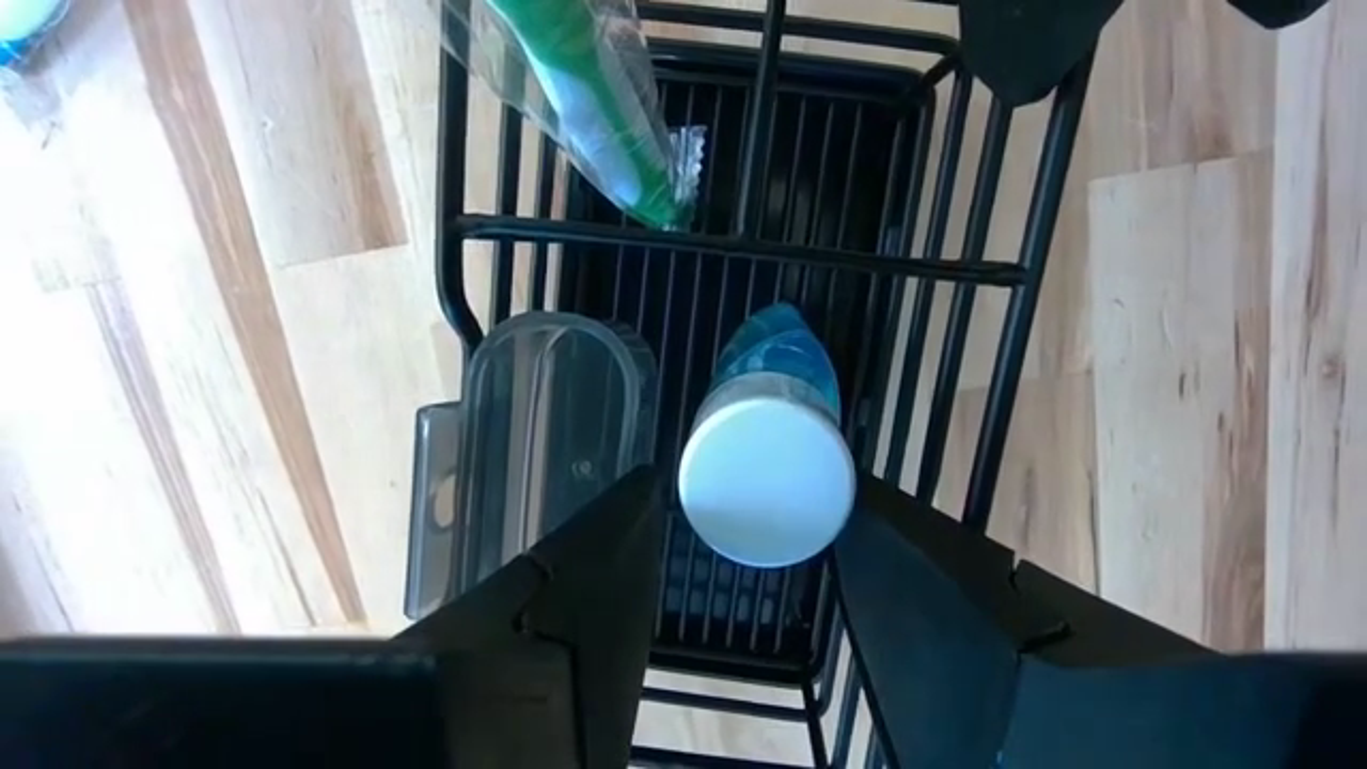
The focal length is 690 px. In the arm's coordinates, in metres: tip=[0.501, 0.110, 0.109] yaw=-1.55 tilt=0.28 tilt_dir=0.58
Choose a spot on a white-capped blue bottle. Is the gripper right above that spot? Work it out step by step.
White-capped blue bottle: pixel (763, 462)
Where the gripper would land: (752, 511)
Gap right in the picture ≈ 0.003 m
Gap up in the picture ≈ 0.013 m
Picture right, in the arm's axes = (cos(yaw), sin(yaw)) = (cos(-1.55), sin(-1.55)) = (0.021, -1.000)
Picture up, in the arm's axes = (-sin(yaw), cos(yaw)) = (1.000, 0.021)
Move = gap right · picture right + gap up · picture up = 0.003 · (0.021, -1.000) + 0.013 · (1.000, 0.021) = (0.013, -0.003) m
New position = tip + move = (0.501, 0.110) + (0.013, -0.003) = (0.514, 0.107) m
Length of the move = √(0.013² + (-0.003)²) = 0.013 m
Lined up (within 0.02 m)? 0.013 < 0.02, so yes
